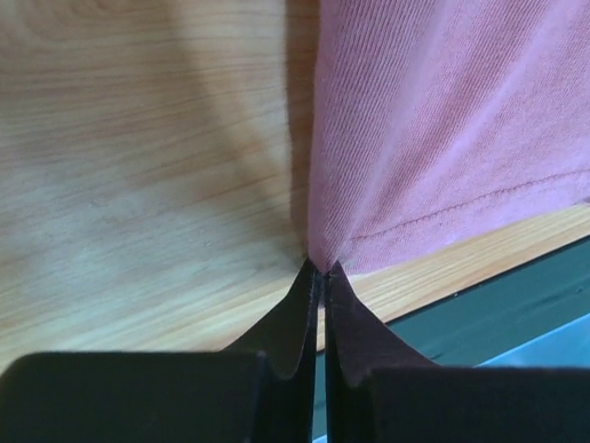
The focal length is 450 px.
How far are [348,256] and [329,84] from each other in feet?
0.223

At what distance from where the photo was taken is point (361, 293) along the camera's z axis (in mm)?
177

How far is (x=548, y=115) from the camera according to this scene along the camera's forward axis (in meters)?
0.127

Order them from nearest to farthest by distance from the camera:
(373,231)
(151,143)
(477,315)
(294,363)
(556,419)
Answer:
(556,419) → (294,363) → (151,143) → (373,231) → (477,315)

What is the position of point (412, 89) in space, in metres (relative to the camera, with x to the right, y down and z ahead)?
(0.027, -0.030, 0.099)

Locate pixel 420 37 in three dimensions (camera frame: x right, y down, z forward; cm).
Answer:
(2.5, -3.7, 8.7)

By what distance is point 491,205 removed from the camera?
0.156 meters

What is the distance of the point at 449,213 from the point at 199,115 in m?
0.095

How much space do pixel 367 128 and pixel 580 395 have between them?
0.079 metres

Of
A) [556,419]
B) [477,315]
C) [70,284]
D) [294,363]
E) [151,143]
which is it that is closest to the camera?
[556,419]

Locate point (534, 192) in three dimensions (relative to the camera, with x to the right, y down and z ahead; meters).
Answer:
(0.089, -0.011, 0.160)

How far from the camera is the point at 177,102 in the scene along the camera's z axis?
0.089m

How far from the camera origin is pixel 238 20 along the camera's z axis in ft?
0.265

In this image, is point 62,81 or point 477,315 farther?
point 477,315

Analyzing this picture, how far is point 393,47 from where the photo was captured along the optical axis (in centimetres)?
8.7

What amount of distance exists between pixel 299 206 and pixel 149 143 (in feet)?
0.151

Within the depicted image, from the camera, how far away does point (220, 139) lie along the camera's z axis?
0.099 metres

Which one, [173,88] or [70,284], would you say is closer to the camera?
[173,88]

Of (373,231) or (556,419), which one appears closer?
(556,419)

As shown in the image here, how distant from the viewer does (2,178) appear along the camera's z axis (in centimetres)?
8.9

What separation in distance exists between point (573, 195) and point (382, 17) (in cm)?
13.3

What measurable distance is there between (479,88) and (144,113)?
0.259ft

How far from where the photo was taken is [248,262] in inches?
5.38
